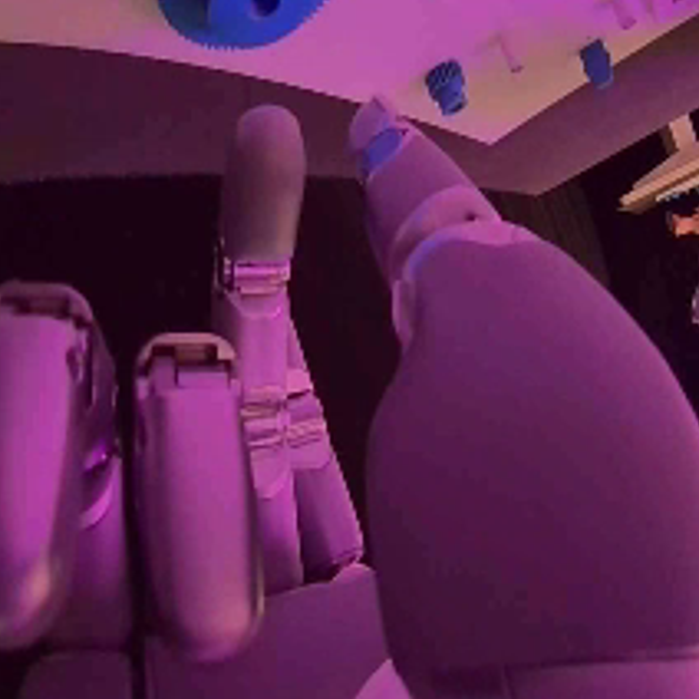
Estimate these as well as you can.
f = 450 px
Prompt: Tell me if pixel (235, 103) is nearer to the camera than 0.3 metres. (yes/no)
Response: yes

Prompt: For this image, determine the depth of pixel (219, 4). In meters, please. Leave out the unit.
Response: 0.105

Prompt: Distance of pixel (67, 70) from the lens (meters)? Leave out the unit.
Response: 0.131

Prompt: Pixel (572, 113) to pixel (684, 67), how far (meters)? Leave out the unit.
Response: 0.139

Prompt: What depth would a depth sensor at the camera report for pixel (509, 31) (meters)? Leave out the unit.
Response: 0.208

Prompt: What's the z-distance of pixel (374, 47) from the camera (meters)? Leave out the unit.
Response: 0.189

